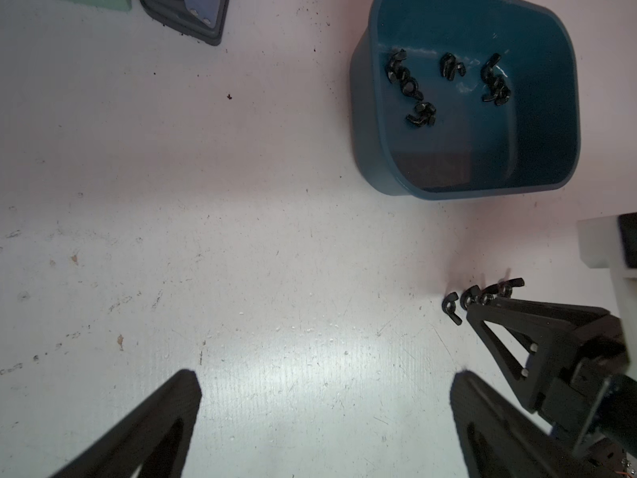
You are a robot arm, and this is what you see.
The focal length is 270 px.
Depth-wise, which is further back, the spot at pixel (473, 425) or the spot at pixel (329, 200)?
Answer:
spot at pixel (329, 200)
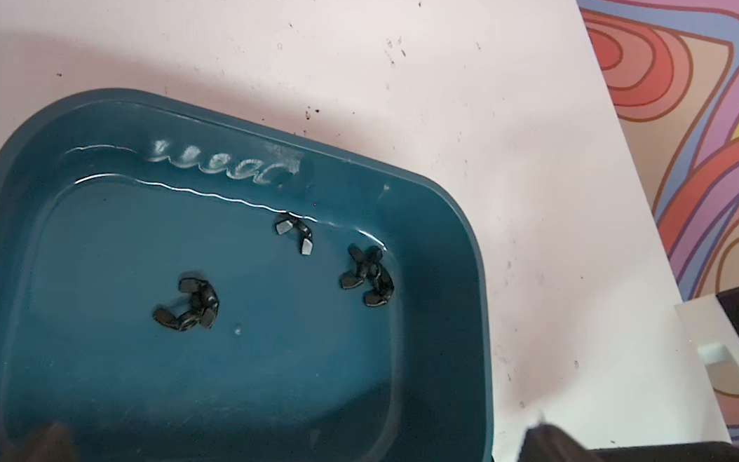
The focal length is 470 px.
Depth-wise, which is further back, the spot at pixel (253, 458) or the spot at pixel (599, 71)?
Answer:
spot at pixel (599, 71)
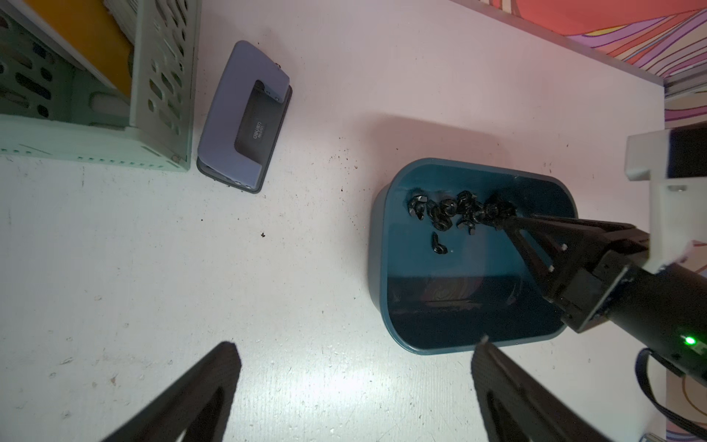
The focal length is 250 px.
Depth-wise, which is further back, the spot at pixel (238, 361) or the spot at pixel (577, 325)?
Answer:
spot at pixel (577, 325)
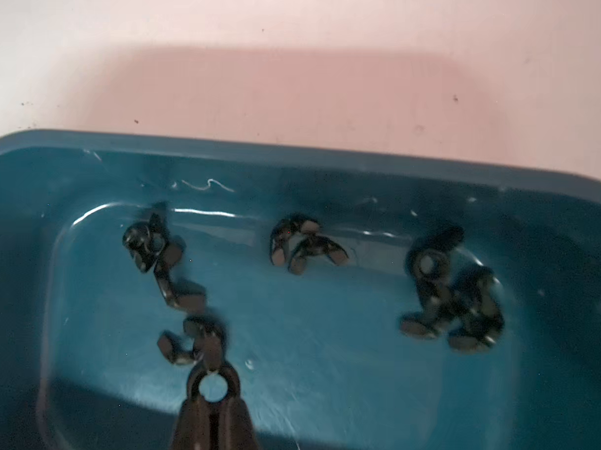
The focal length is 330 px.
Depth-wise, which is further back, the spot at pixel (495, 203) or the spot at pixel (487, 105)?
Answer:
spot at pixel (487, 105)
